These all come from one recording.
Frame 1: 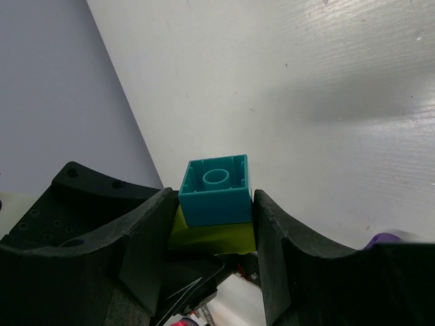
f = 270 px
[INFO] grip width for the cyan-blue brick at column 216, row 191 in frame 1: 33 mm.
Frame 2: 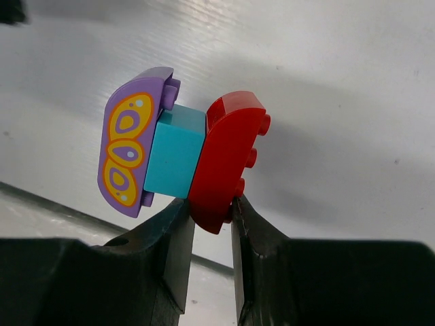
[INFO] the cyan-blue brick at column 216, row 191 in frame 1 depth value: 123 mm.
